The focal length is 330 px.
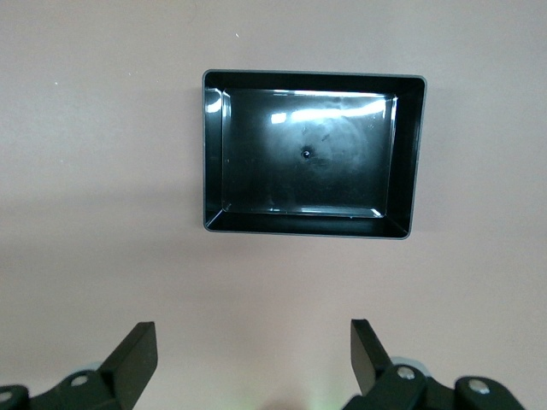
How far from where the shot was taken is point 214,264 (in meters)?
0.633

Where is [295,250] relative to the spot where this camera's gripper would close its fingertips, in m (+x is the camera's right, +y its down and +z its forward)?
(0.048, 0.023, 0.457)

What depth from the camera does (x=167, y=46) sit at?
56.2cm

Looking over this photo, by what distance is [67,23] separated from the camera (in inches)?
22.13

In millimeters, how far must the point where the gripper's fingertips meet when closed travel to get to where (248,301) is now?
499

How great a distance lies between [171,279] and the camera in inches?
25.32

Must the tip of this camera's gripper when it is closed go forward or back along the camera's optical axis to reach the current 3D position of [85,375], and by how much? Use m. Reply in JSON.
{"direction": "back", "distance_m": 0.058}

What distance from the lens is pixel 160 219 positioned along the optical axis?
0.621m

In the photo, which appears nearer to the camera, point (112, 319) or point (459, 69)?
point (459, 69)

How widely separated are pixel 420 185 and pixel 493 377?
42.0 centimetres

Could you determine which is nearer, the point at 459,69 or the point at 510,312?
the point at 459,69

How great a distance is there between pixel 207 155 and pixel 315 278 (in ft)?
0.992

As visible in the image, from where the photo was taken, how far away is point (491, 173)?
577mm

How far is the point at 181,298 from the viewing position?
64.9 cm

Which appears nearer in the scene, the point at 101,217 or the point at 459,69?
the point at 459,69

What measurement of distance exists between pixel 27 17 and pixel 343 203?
0.634m

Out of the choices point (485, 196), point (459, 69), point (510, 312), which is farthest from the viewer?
point (510, 312)

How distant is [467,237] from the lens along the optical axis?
0.601 meters

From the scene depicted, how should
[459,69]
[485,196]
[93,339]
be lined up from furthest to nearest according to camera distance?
[93,339], [485,196], [459,69]

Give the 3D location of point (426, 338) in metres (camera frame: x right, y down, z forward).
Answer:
(0.296, 0.259, 0.642)

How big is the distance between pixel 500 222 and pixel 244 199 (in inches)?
18.30

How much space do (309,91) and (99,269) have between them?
0.522 meters

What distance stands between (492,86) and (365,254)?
35.9cm

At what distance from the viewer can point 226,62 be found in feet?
1.850

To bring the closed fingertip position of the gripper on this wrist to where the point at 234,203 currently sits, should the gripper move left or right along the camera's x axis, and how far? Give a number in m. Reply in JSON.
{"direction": "left", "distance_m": 0.064}

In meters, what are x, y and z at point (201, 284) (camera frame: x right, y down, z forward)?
(-0.144, 0.153, 0.642)

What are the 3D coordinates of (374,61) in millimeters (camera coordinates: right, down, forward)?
(167, -243, 552)
